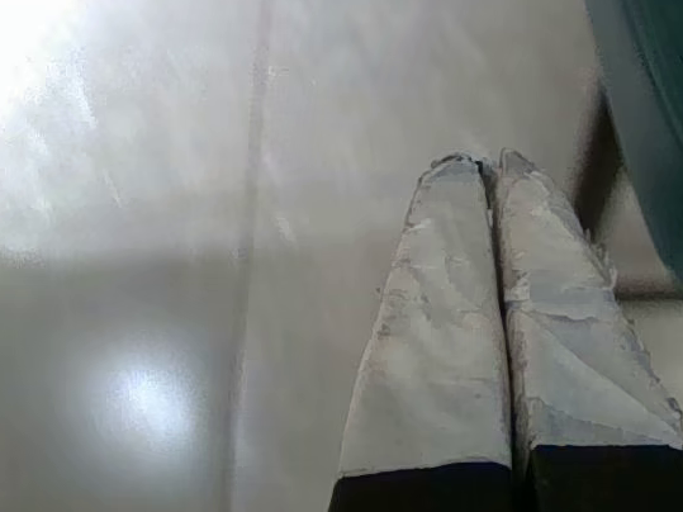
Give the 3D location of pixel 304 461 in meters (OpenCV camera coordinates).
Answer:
(-0.032, 0.196, 0.799)

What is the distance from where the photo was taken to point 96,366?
0.890 m

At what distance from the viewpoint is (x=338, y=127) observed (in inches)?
41.44

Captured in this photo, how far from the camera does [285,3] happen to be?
1.210 meters

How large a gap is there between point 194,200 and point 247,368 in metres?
0.245

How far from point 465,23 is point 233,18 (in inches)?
13.27

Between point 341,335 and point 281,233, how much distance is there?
0.155 m

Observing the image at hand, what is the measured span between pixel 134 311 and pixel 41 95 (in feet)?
1.326

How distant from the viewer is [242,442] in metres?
0.819

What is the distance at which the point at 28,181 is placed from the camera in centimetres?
105.8

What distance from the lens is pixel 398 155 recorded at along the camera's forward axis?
1.012 meters

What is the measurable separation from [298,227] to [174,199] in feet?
0.531

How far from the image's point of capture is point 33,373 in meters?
0.893

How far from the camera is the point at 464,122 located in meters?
1.031

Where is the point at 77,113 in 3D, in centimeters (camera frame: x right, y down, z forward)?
(-34.7, -19.2, 112.3)

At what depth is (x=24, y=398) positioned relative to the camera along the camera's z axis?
2.875ft

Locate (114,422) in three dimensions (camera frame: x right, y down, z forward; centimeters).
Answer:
(-22.3, 16.5, 84.9)

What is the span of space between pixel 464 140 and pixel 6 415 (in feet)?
1.955
